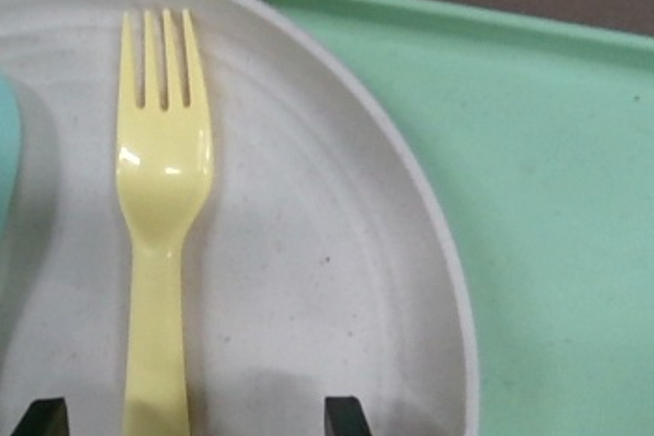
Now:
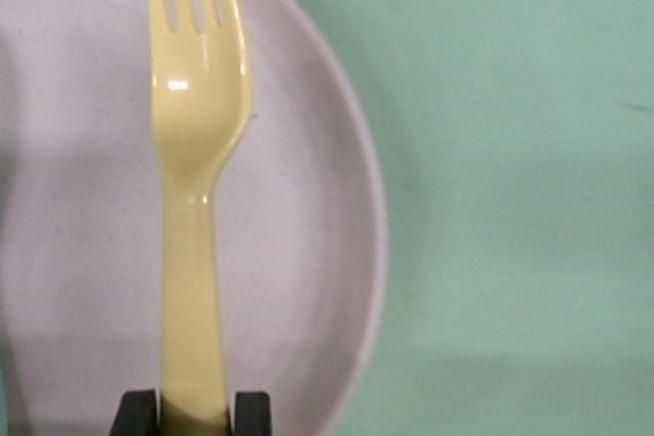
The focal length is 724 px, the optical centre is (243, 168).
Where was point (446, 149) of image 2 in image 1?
[565, 356]
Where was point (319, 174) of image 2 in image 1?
[400, 355]
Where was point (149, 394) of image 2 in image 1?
on the gripper
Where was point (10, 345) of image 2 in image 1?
out of view
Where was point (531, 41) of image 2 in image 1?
out of view
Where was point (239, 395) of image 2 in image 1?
on the gripper
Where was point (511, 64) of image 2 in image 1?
out of view
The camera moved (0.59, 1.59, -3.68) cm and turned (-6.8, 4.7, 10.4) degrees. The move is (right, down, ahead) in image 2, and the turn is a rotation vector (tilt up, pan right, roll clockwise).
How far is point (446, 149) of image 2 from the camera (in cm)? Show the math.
In image 1: (565, 356)
Lens distortion: small
With the camera's turn undone = (565, 356) rotated by (6.8, -4.7, -10.4) degrees = (511, 210)
Disparity in x = 511 − 446 = 65 px
Pixels from centre = 511 − 243 = 268 px
Depth = (focal length × move right − pixels from centre × move ahead) / disparity = (724 × 0.59 − 268 × (-3.68)) / 65 = (427.16 − (-986.24)) / 65 = 1413.4 / 65 = 21.7 cm
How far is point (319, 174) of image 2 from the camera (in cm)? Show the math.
In image 1: (400, 355)
Lens distortion: small
With the camera's turn undone = (400, 355) rotated by (6.8, -4.7, -10.4) degrees = (359, 239)
Disparity in y = 239 − 174 = 65 px
Pixels from centre = 239 − 168 = 71 px
Depth = (focal length × move down − pixels from centre × move ahead) / disparity = (724 × 1.59 − 71 × (-3.68)) / 65 = (1151.16 − (-261.28)) / 65 = 1412.44 / 65 = 21.7 cm
